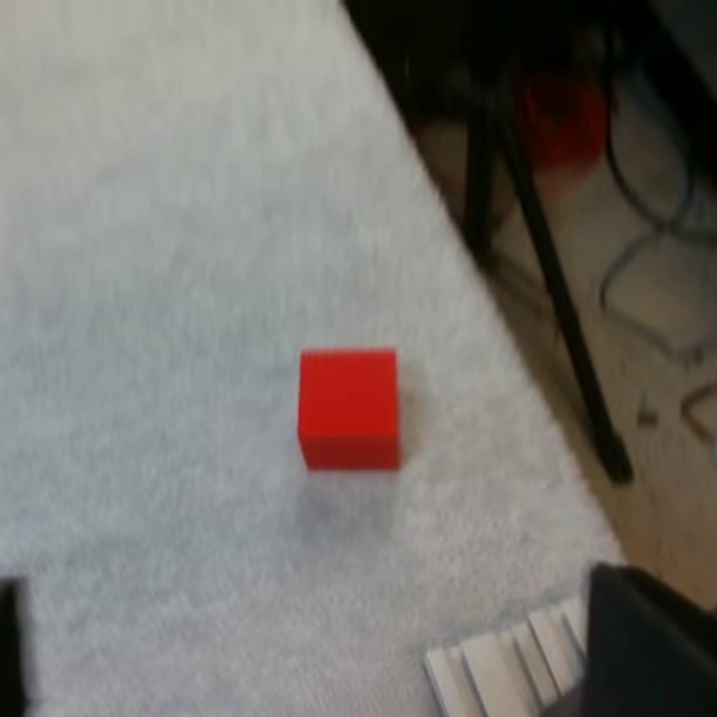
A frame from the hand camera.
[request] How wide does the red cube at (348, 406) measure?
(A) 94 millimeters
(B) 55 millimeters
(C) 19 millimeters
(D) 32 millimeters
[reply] D
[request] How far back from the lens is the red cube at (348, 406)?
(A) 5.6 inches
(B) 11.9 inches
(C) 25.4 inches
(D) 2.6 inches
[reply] B
